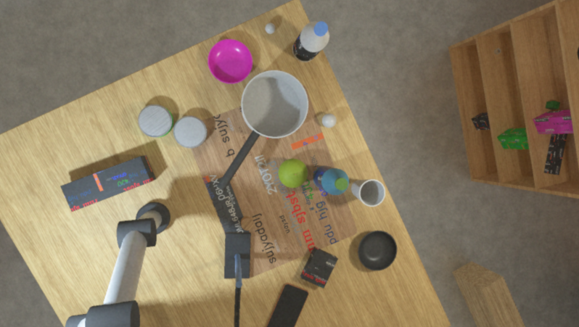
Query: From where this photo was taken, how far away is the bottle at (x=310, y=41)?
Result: Approximately 936 mm
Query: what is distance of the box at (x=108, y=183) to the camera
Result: Approximately 982 mm
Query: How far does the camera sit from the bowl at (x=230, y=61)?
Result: Approximately 1074 mm
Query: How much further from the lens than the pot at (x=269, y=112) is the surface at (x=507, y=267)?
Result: Approximately 1172 mm
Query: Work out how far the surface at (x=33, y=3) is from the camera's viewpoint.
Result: Approximately 1847 mm
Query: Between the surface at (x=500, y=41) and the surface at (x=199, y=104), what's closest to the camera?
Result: The surface at (x=199, y=104)
